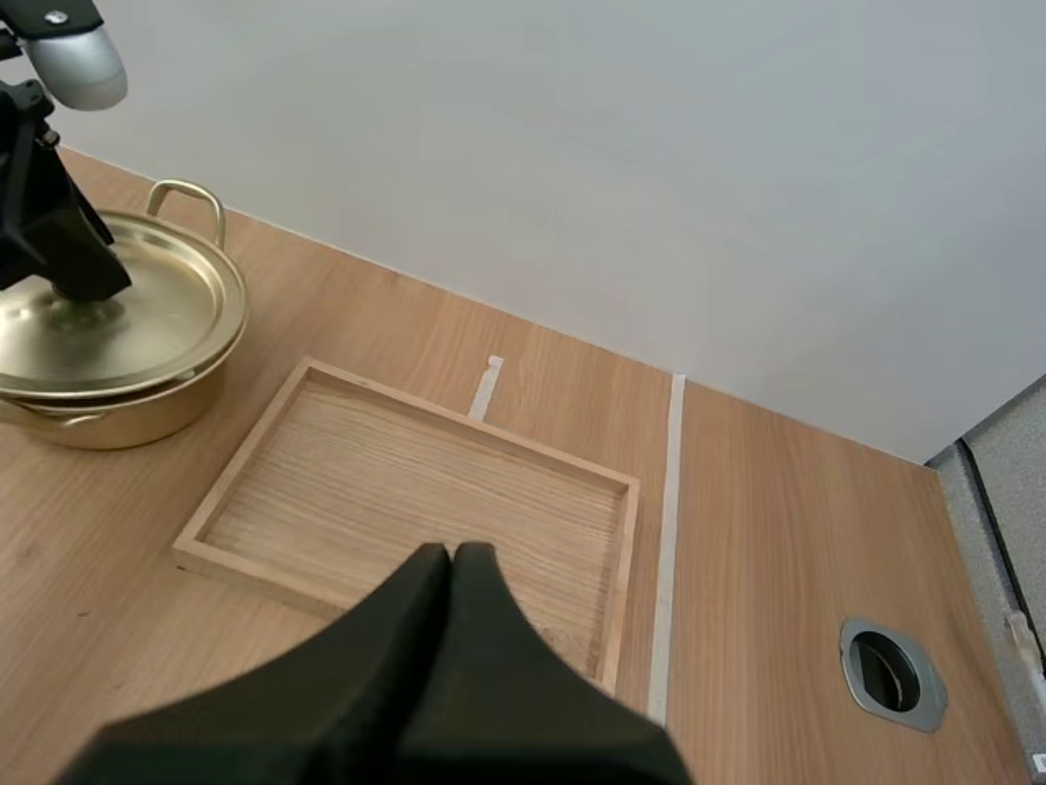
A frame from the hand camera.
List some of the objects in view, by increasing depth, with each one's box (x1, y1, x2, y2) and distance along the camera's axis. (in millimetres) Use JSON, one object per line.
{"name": "gold pot", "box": [0, 357, 226, 450], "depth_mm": 372}
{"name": "wooden tray", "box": [173, 360, 639, 693], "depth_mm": 419}

